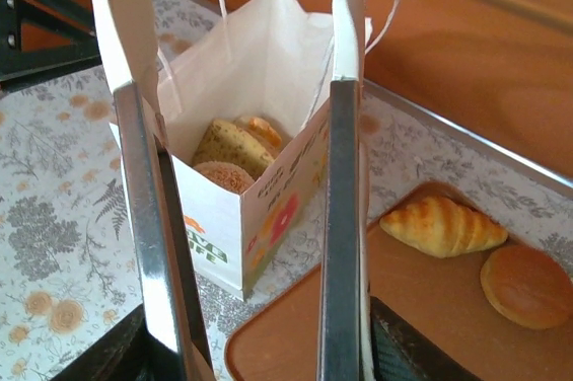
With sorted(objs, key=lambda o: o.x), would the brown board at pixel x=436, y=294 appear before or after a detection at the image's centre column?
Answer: after
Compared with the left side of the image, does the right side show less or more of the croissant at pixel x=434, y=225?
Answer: more
